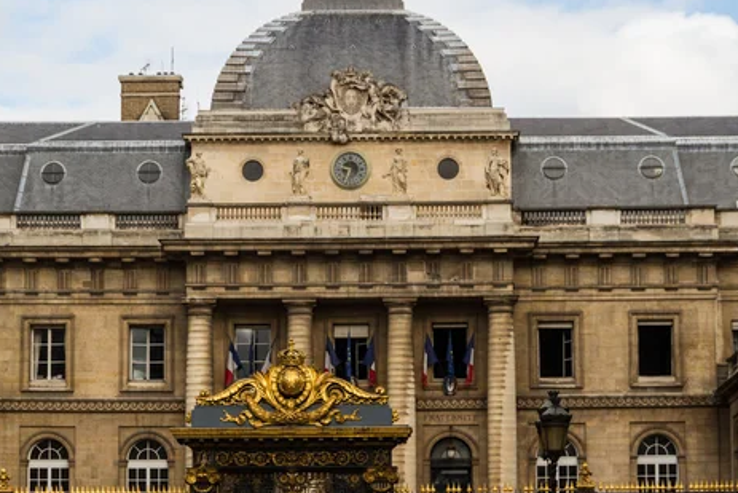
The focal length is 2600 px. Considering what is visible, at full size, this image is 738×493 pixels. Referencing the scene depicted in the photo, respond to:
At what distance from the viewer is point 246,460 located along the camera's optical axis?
44533mm

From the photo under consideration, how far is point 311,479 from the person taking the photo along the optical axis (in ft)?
147

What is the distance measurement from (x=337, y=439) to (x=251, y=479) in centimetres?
171

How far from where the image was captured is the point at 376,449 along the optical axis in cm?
4446

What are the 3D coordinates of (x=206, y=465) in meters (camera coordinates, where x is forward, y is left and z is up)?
(44.63, 2.79, -3.74)

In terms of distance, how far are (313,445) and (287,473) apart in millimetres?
651

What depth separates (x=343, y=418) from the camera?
4468 cm

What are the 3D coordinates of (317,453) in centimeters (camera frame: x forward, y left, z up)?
(4456, 87, -355)

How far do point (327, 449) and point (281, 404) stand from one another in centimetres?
112

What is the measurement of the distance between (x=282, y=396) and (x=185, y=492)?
14.0 ft

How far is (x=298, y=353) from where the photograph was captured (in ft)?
150

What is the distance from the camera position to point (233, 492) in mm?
44788

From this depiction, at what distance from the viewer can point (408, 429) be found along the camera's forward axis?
44019mm

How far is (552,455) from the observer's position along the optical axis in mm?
43293

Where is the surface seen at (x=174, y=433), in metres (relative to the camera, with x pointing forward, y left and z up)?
(44.16, 3.30, -3.16)

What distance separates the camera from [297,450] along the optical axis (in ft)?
146

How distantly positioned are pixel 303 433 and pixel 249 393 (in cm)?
124

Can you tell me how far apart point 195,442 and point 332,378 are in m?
2.66
